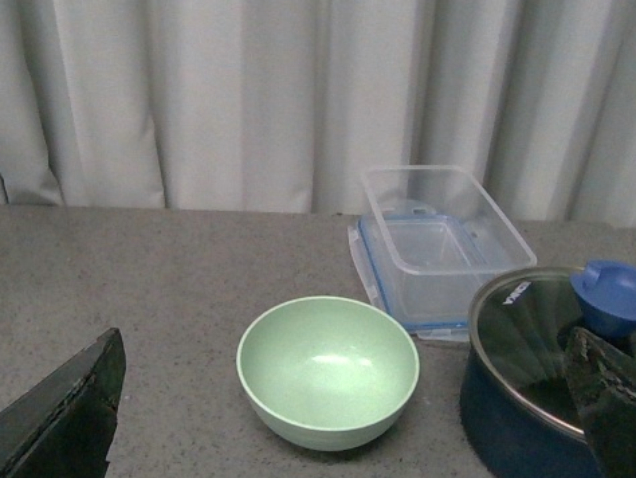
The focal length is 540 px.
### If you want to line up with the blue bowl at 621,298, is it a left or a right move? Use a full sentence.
Relative to the end effector, the blue bowl at 621,298 falls on the right.

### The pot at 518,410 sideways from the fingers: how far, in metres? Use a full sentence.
The left/right gap between the gripper fingers and the pot at 518,410 measures 0.13 metres to the right.

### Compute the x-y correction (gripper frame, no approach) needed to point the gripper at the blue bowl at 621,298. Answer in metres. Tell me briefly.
Shift 0.20 metres to the right and 0.14 metres down.

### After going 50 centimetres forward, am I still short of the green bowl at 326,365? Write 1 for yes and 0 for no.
0

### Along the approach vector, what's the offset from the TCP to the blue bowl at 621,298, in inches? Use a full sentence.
The approach-axis offset between the TCP and the blue bowl at 621,298 is 8 inches.

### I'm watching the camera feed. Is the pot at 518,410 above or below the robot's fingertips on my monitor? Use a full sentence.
The pot at 518,410 appears below the robot's fingertips in the 2D image.

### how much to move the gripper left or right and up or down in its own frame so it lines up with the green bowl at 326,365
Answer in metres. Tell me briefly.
Go 0.02 metres to the right and 0.26 metres down.

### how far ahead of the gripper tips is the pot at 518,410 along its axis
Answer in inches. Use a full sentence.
The gripper's remaining advance to be level with the pot at 518,410 is 6 inches.

